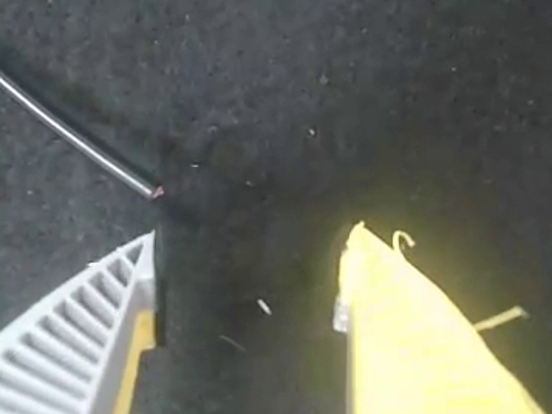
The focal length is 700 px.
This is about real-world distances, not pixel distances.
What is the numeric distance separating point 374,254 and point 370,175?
3.6 centimetres

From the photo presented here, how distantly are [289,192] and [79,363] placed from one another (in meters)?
0.064

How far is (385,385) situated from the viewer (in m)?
0.092

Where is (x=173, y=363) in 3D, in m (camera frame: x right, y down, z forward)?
(-0.021, 0.032, 0.145)

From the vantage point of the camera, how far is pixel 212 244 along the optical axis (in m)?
0.145

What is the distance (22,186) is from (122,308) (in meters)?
0.046

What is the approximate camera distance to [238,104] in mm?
143

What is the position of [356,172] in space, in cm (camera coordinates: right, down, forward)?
(1.7, -0.7, 14.8)

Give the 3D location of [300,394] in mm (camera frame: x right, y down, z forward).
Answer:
(5, 39, 150)

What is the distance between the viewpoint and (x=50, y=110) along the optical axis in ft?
0.448

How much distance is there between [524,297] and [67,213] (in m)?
0.098

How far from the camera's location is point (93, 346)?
98 millimetres

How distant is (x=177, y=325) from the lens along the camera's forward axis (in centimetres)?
14.5

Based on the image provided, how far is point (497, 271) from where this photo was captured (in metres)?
0.155

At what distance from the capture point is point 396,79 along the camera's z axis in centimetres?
14.8

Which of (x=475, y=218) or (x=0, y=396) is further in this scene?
(x=475, y=218)

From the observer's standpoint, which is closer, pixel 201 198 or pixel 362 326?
pixel 362 326

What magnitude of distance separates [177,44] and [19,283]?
57 mm

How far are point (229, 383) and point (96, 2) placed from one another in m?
0.082

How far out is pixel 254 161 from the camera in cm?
14.5
